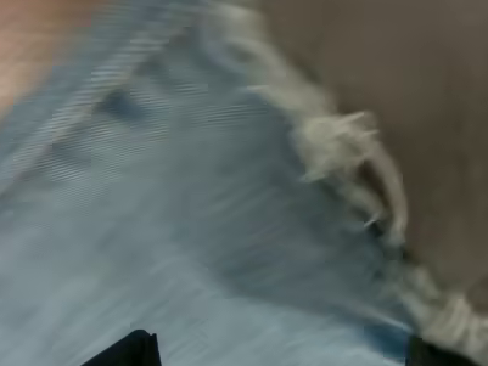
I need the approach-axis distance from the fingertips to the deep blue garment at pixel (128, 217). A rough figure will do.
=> Approx. 2 cm.
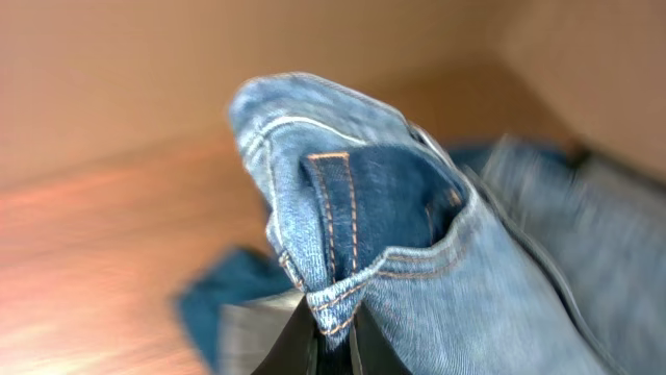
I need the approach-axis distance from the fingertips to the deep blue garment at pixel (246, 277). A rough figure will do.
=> Approx. 18 cm.
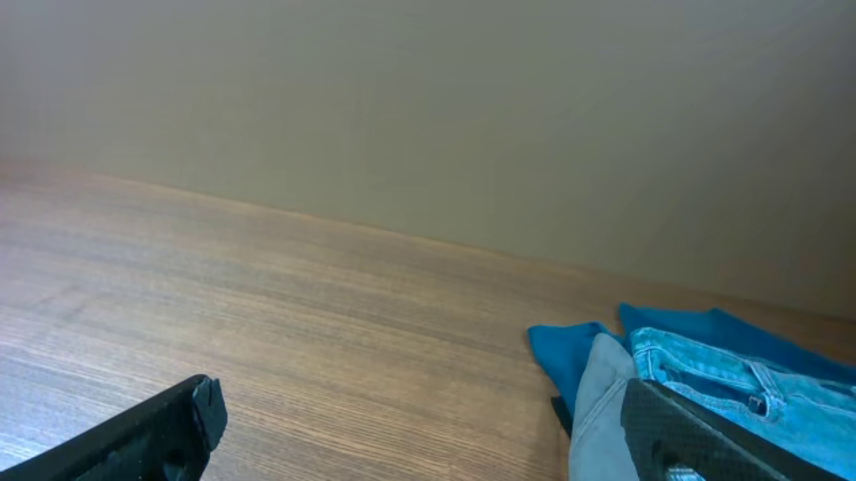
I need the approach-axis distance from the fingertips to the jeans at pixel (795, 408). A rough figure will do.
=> Approx. 19 cm.
